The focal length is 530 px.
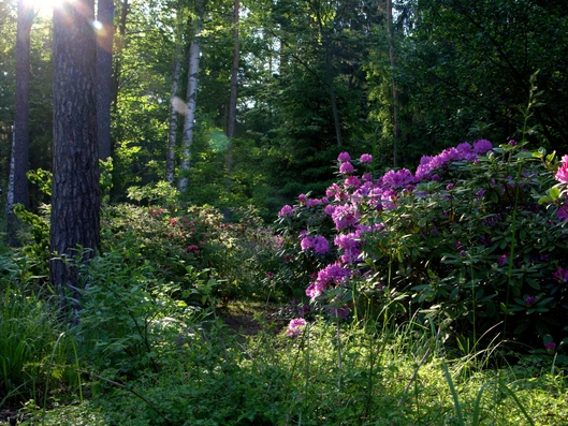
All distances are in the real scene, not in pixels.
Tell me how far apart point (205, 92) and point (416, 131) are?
12448mm

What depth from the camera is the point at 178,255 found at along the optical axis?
6.22 meters

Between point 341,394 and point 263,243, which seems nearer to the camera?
point 341,394

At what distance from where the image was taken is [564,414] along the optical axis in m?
2.00

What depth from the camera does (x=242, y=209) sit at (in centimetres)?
992

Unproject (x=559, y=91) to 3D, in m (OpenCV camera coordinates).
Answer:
(4.28, -1.88, 8.20)

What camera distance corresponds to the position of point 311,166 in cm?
1511

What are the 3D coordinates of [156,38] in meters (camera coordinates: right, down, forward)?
(-4.54, -6.23, 19.11)

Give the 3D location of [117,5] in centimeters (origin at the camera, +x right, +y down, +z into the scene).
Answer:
(-594, -740, 1920)

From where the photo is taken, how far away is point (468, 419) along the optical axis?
2.04 meters

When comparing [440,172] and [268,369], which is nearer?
[268,369]

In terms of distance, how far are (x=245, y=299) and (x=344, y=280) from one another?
3.70 m

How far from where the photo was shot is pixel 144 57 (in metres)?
23.4

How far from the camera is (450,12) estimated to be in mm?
9045

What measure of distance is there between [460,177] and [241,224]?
5.30 m

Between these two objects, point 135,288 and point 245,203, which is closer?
point 135,288

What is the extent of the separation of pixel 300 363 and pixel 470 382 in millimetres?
812

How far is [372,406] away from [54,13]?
475cm

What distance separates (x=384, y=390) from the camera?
230 centimetres

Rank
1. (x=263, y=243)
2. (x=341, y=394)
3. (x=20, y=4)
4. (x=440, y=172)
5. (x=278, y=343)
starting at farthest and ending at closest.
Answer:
(x=20, y=4), (x=263, y=243), (x=440, y=172), (x=278, y=343), (x=341, y=394)

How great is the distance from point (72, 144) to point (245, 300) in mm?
3530

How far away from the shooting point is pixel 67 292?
4547mm

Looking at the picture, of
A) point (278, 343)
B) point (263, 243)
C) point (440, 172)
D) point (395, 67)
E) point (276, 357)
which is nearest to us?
point (276, 357)
